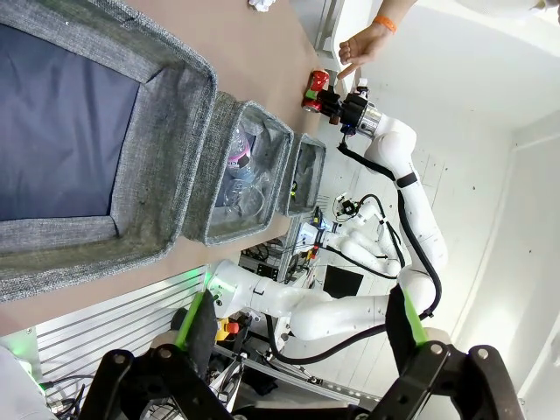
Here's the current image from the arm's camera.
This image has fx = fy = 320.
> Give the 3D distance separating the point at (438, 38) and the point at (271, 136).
2263 millimetres
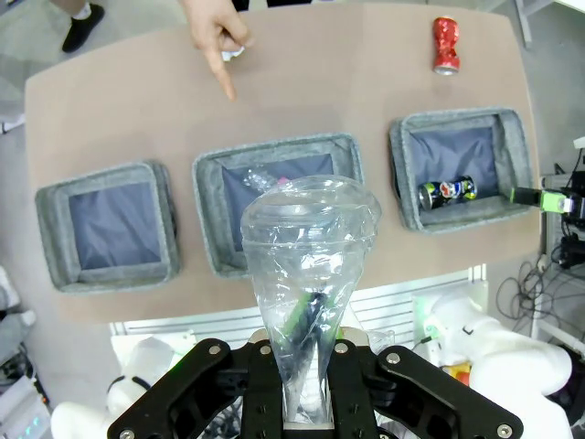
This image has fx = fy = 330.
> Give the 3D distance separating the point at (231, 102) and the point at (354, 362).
584 millimetres
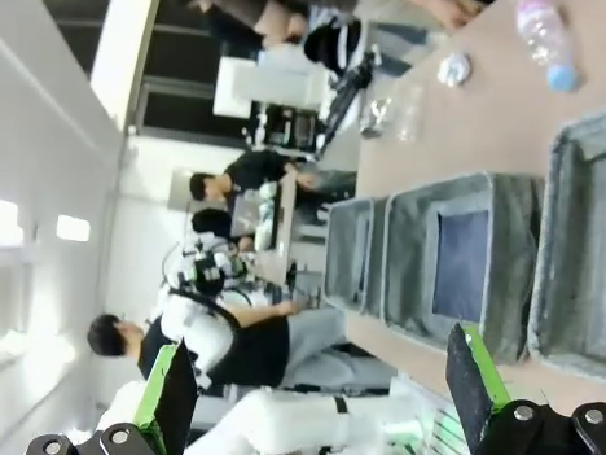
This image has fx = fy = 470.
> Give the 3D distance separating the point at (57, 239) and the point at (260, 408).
3634 millimetres
